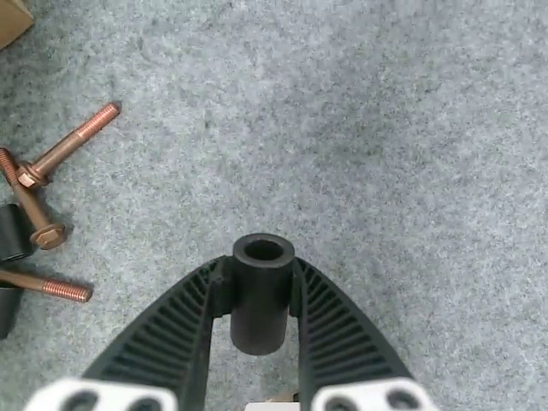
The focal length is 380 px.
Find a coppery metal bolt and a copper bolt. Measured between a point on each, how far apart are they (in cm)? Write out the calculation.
Coppery metal bolt: pixel (60, 288), depth ~ 24.4 cm
Copper bolt: pixel (31, 175), depth ~ 24.3 cm
Offset across the image ~ 7.4 cm
Depth offset = 24.4 - 24.3 = 0.1 cm
Straight-line distance = sqrt(offset across the image**2 + depth offset**2) = sqrt(7.4**2 + 0.1**2) = 7.4 cm
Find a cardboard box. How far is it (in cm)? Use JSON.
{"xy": [15, 19], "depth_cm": 24.6}
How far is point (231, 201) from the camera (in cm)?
25.4
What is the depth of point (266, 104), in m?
0.257
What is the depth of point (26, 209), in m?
0.246
